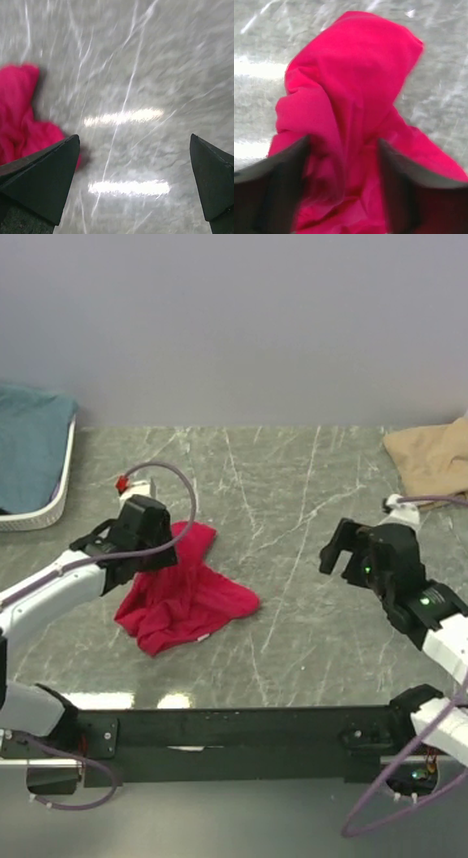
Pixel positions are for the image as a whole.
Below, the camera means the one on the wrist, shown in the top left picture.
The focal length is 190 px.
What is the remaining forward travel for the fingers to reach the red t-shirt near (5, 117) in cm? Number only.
13.8

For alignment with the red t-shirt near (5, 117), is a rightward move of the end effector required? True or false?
false

